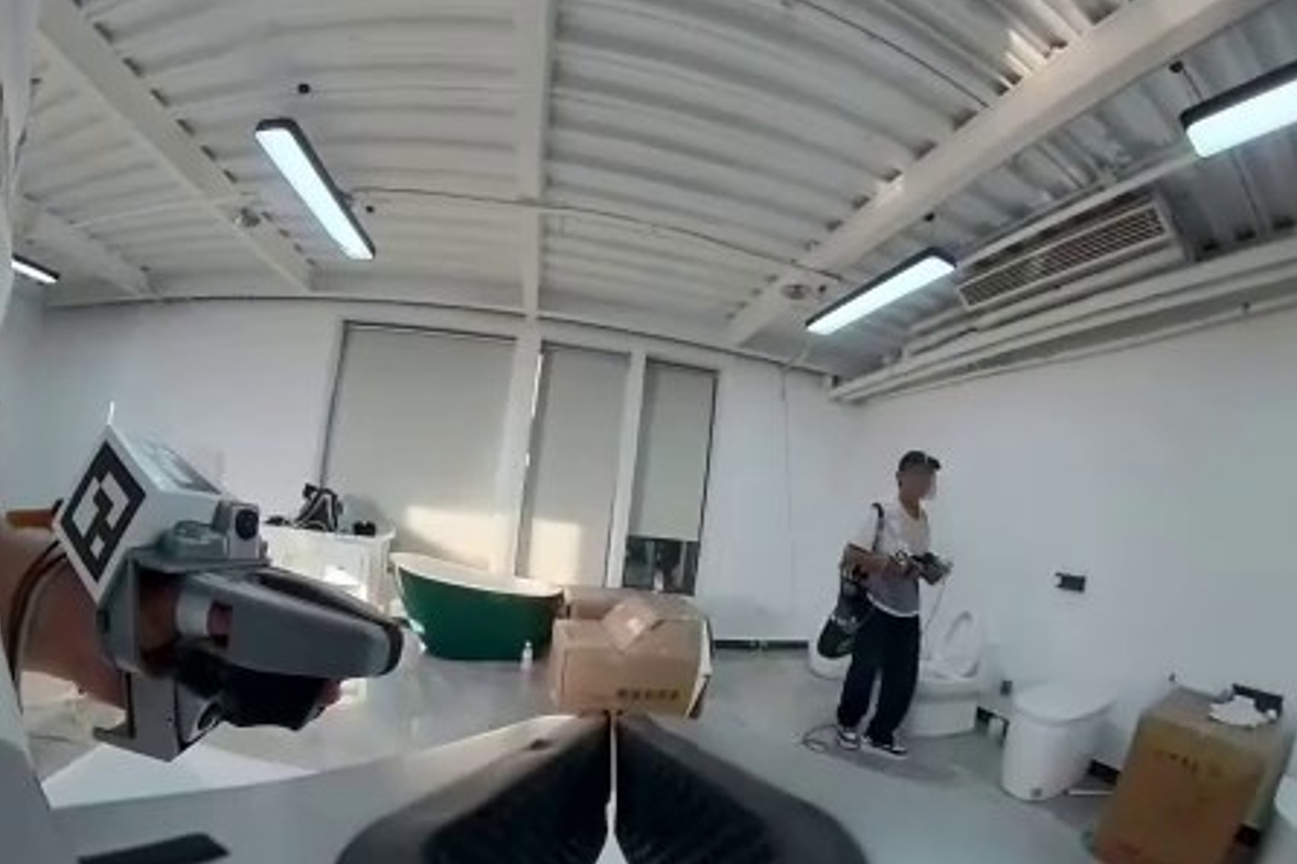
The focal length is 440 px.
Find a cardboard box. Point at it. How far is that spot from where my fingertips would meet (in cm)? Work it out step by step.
Where the fingertips would meet: at (585, 704), depth ≈ 10.7 cm
Cardboard box: at (641, 658), depth ≈ 229.3 cm
Forward = object depth - fingertip depth = 229.3 - 10.7 = 218.6 cm
Right of the fingertips ≈ 16.1 cm
Down from the fingertips ≈ 81.9 cm
Total distance = sqrt(forward^2 + right^2 + down^2) = sqrt(218.6^2 + 16.1^2 + 81.9^2) = 234.0 cm
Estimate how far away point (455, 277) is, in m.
3.27
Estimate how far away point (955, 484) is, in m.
2.92
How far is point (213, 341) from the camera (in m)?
3.10
